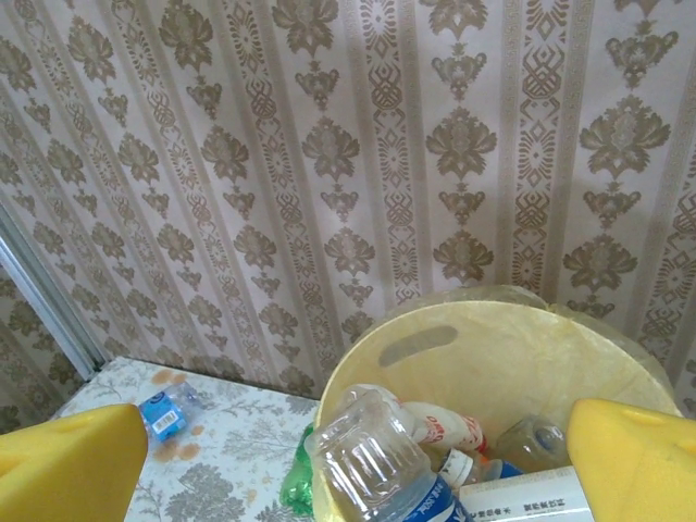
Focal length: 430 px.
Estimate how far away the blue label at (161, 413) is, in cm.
74.3
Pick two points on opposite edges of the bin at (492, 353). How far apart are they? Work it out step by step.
Real span ≈ 25.6 cm
Edges: (332, 376), (647, 353)
Span in pixels = √((647 - 332)² + (376 - 353)²) = 316 px
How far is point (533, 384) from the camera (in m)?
0.433
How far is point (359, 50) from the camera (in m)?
0.405
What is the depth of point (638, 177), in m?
0.388
